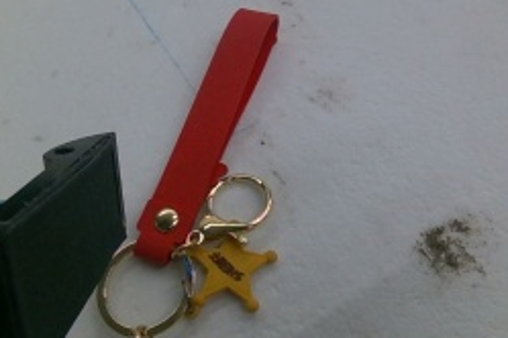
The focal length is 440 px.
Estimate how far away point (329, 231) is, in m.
0.158
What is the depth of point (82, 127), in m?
0.175
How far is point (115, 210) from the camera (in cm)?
9.3
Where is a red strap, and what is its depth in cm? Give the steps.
Position in the image: (194, 167)
Edge pixels: (153, 260), (264, 13)
Apparent size = sqrt((264 - 153)^2 + (260 - 13)^2) = 271 px
Actual size ≈ 10.7 cm
Depth = focal length * actual size / apparent size = 440 * 10.7 / 271 = 17.4 cm
